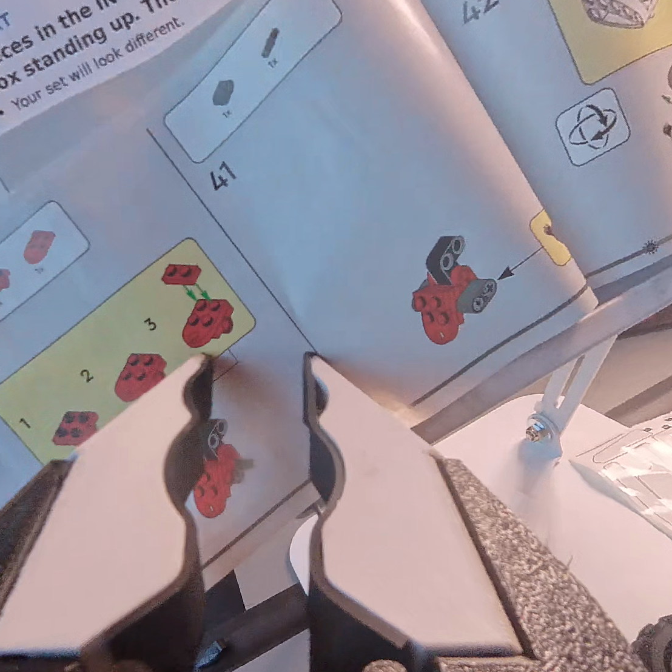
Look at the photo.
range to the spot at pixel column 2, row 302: 131 mm.
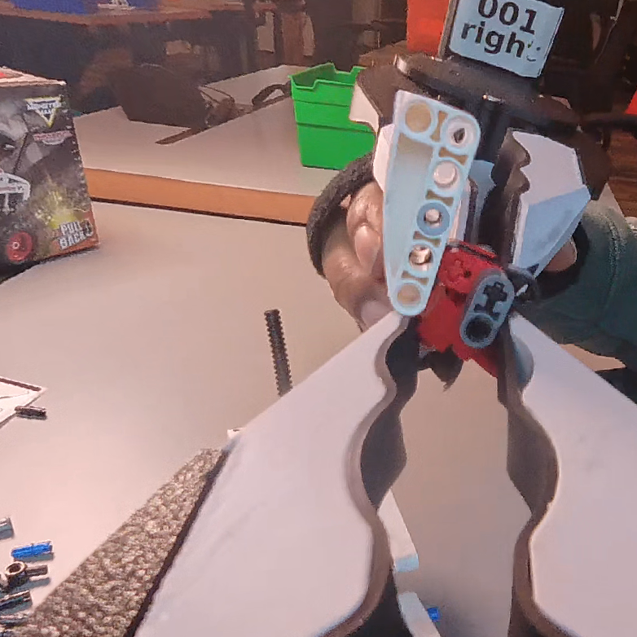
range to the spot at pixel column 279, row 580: 76 mm.
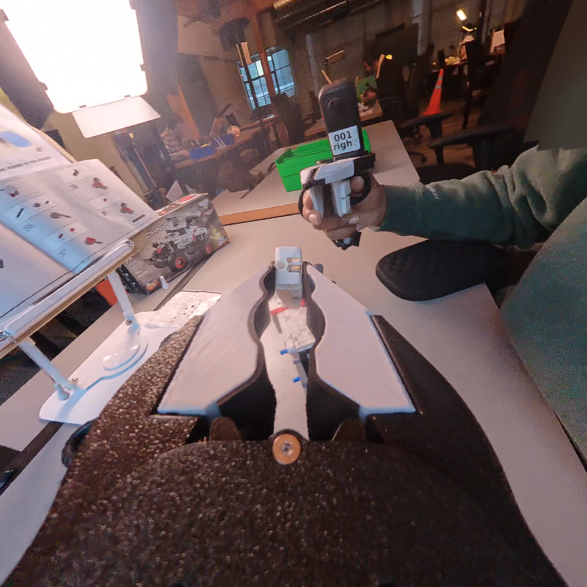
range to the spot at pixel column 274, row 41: 4835 mm.
